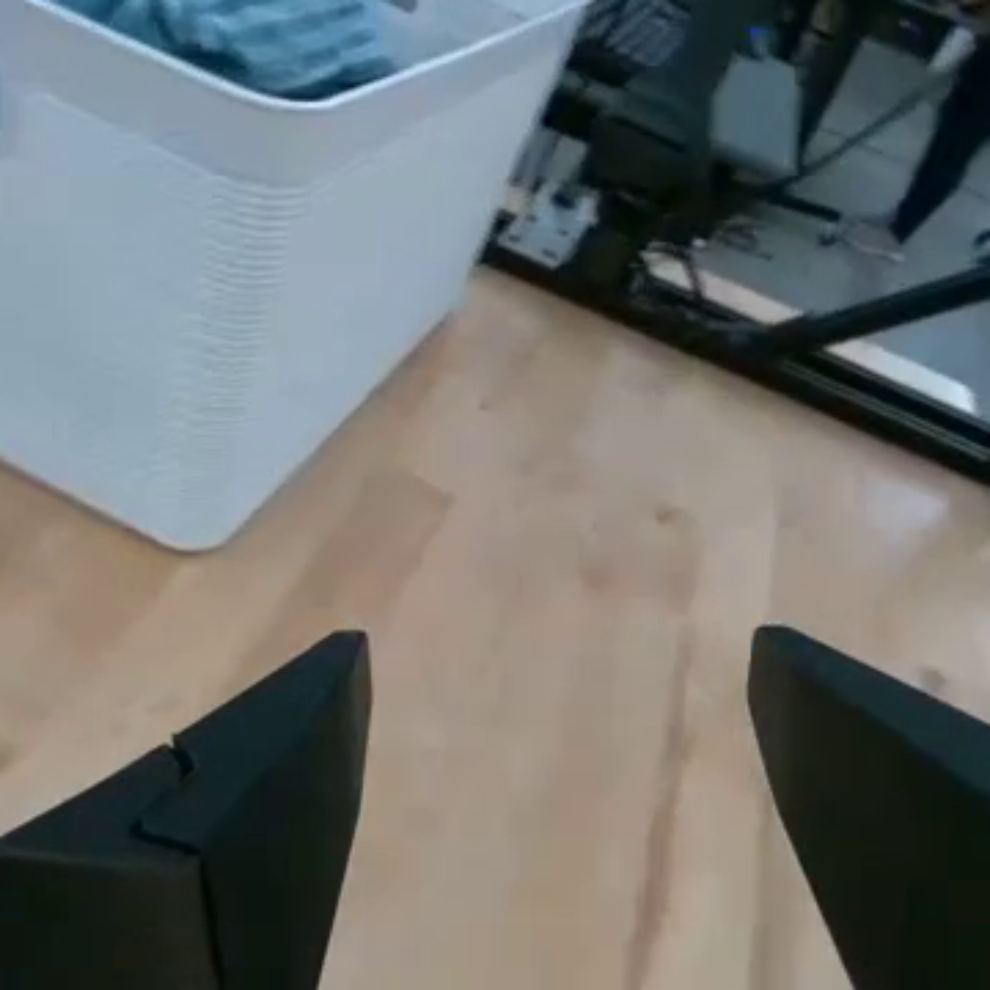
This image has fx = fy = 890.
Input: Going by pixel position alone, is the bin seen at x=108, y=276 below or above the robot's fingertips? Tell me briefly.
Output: The bin seen at x=108, y=276 appears above the robot's fingertips in the frame.
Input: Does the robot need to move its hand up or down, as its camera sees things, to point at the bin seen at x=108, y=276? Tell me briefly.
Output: It has to go up to point at the bin seen at x=108, y=276.
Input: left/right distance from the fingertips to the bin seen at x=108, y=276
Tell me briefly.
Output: Estimate: 14.0 cm to the left.
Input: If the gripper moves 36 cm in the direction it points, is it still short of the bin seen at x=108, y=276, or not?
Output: no
